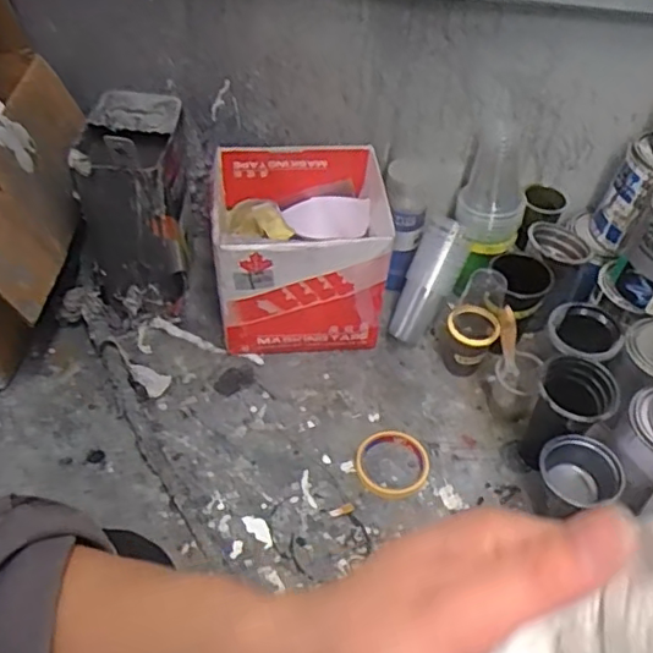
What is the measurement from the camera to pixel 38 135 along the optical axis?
970 mm

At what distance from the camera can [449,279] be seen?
3.196 ft

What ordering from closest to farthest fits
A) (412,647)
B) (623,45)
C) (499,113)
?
(412,647)
(623,45)
(499,113)

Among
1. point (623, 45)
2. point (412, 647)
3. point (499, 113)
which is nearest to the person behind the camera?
point (412, 647)

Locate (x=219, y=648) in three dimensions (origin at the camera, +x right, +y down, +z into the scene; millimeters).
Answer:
(-39, 119, 246)

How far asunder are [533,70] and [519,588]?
2.724 ft

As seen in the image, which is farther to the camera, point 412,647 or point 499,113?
point 499,113

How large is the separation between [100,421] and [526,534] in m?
0.781

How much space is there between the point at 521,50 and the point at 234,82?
1.241ft

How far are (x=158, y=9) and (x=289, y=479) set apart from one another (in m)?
0.608

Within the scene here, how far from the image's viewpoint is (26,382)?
946 mm

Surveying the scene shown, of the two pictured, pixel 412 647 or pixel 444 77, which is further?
pixel 444 77

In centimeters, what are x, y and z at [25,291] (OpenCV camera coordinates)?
(-35.6, -4.0, 82.5)

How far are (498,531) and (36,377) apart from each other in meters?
0.859

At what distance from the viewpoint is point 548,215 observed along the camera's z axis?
1.004 meters

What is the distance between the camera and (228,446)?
2.936ft

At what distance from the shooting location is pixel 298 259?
2.844 ft

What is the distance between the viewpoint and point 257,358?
98.7cm

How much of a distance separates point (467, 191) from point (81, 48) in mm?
556

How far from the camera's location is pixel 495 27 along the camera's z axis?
2.818 feet

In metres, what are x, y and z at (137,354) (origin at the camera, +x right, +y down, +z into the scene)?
(-0.266, 0.040, 0.973)

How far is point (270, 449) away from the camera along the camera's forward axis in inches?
35.32

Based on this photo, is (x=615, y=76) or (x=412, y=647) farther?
(x=615, y=76)
